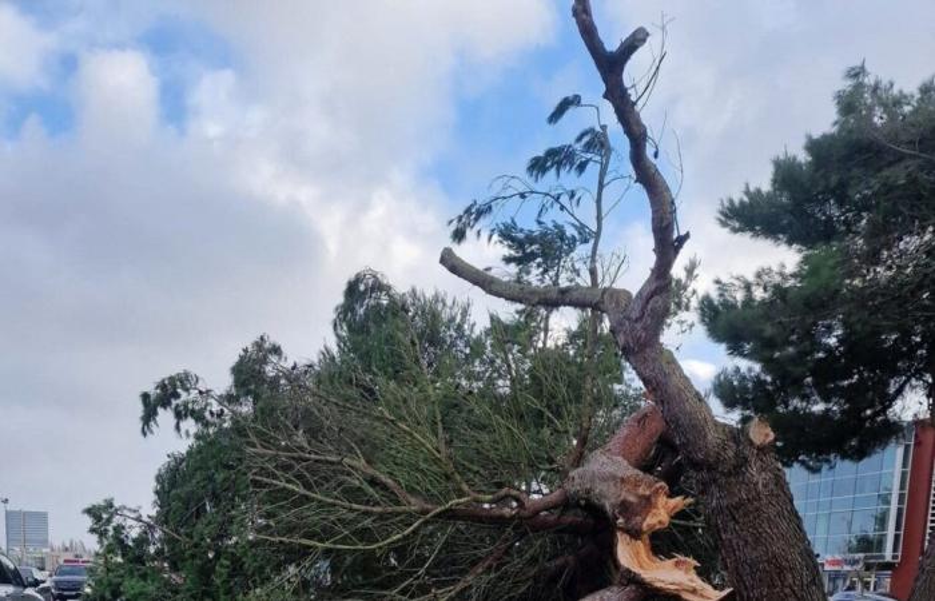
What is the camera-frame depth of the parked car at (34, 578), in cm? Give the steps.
Opposite edges: (19, 569), (49, 585)
True span across the view ~ 34.5 cm
Span in the image = sqrt((49 - 19)**2 + (585 - 569)**2) = 34 px
Focal length ~ 960 px
Depth = focal length * true span / span in the image = 960 * 34.5 / 34 = 974.1 cm
